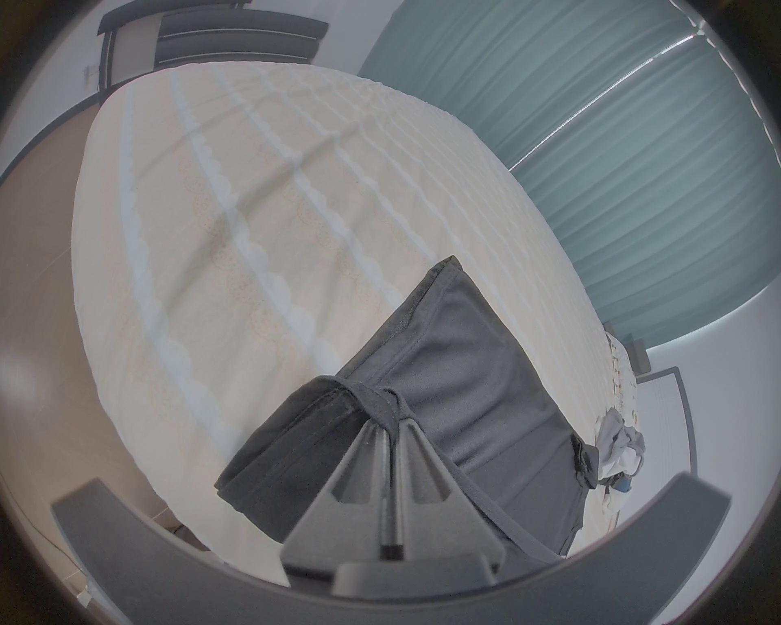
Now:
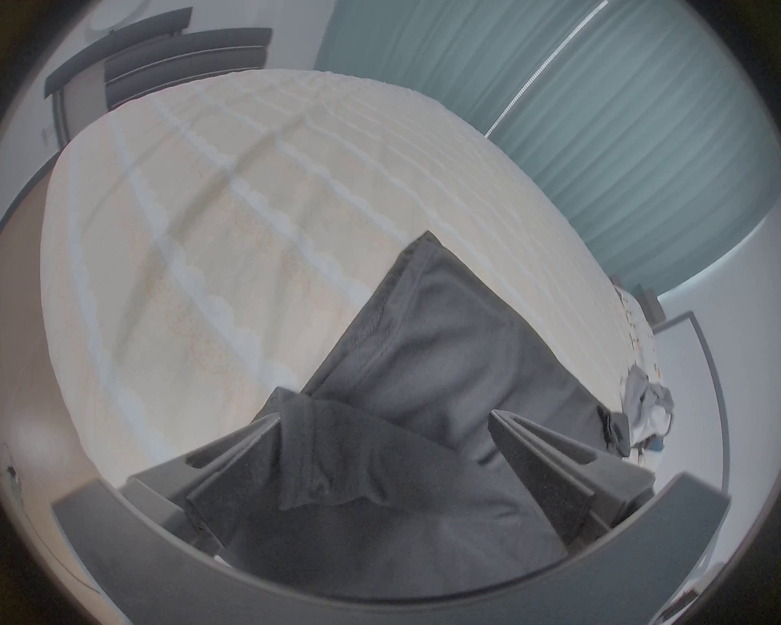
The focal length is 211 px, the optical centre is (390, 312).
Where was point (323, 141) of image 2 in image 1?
[373, 155]
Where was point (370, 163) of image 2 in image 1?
[411, 184]
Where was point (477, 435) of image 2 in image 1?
[470, 431]
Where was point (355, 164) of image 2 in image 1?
[399, 183]
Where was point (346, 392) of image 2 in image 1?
[377, 375]
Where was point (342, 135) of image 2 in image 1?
[389, 152]
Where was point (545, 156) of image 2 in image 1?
[562, 198]
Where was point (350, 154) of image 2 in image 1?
[395, 172]
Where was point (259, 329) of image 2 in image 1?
[313, 310]
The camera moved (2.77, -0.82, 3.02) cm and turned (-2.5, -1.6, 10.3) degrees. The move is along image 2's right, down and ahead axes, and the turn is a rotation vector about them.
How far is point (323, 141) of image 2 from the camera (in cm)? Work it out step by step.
Same point in image 1: (373, 155)
Lens distortion: too large to triangulate
Estimated depth: about 21.2 cm
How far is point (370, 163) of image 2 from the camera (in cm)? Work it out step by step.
Same point in image 1: (411, 184)
Lens distortion: too large to triangulate
Estimated depth: about 22.8 cm
